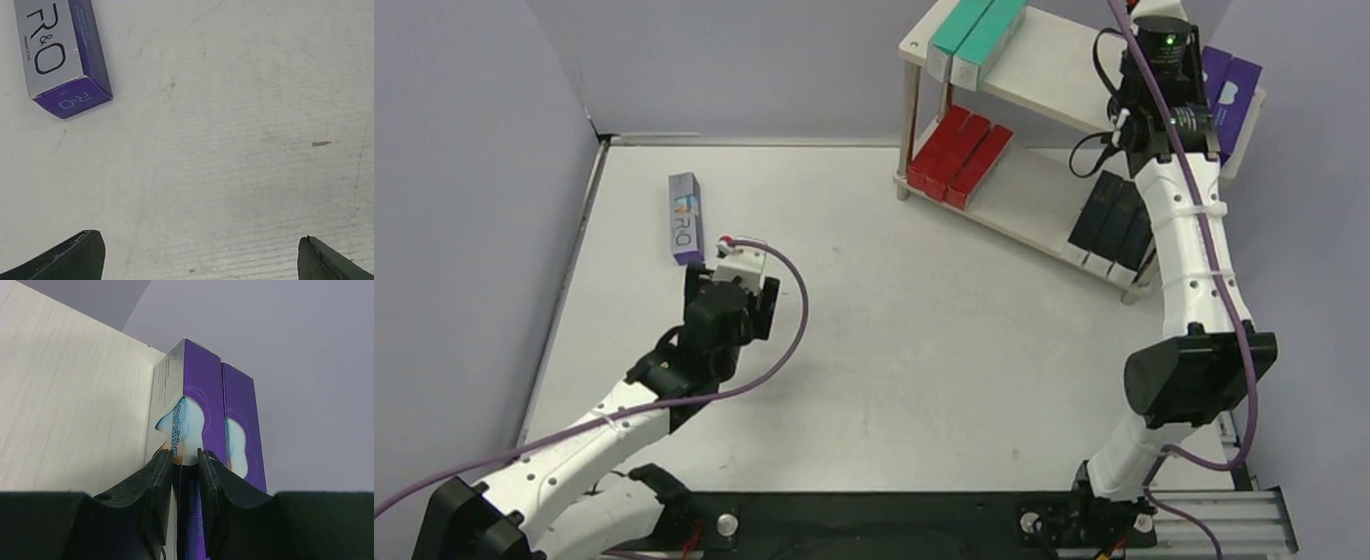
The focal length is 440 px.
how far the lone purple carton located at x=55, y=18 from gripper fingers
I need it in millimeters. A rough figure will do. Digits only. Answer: 268
